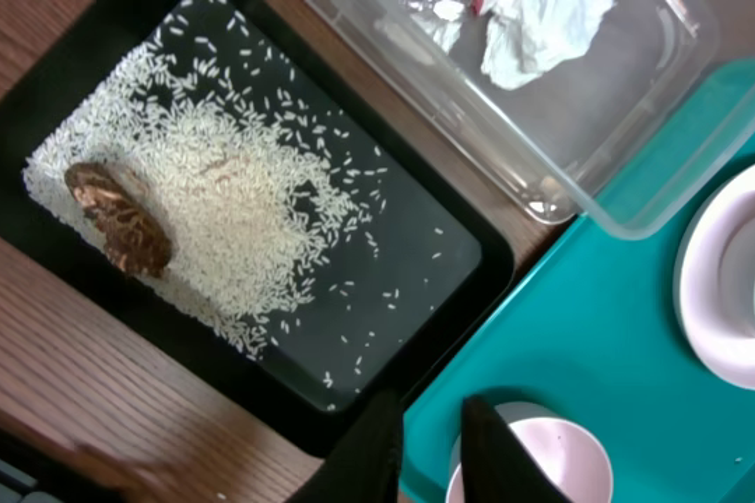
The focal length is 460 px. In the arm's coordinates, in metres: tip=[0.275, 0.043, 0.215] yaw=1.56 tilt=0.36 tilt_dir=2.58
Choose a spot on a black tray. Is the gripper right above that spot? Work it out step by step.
Black tray: at (119, 21)
Going straight down, the gripper lands at: (369, 253)
Offset right in the image ≈ -0.142 m
Offset up in the image ≈ 0.139 m
Image right, in the arm's axes = (cos(yaw), sin(yaw)) = (cos(1.56), sin(1.56)) = (0.011, 1.000)
Image up, in the arm's axes = (-sin(yaw), cos(yaw)) = (-1.000, 0.011)
Move = offset right * image right + offset up * image up = -0.142 * (0.011, 1.000) + 0.139 * (-1.000, 0.011) = (-0.141, -0.140) m
Goal = tip + move = (0.275, 0.043) + (-0.141, -0.140) = (0.134, -0.097) m
Distance to move = sqrt((-0.141)^2 + (-0.140)^2) = 0.199 m
Lined up (within 0.02 m)? 0.199 >= 0.02, so no
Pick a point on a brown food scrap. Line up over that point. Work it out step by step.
Brown food scrap: at (139, 243)
Going straight down, the gripper lands at: (369, 253)
Offset right in the image ≈ -0.135 m
Offset up in the image ≈ 0.013 m
Image right, in the arm's axes = (cos(yaw), sin(yaw)) = (cos(1.56), sin(1.56)) = (0.011, 1.000)
Image up, in the arm's axes = (-sin(yaw), cos(yaw)) = (-1.000, 0.011)
Move = offset right * image right + offset up * image up = -0.135 * (0.011, 1.000) + 0.013 * (-1.000, 0.011) = (-0.014, -0.135) m
Goal = tip + move = (0.275, 0.043) + (-0.014, -0.135) = (0.261, -0.092) m
Distance to move = sqrt((-0.014)^2 + (-0.135)^2) = 0.136 m
Lined up already (within 0.02 m)? 0.136 >= 0.02, so no
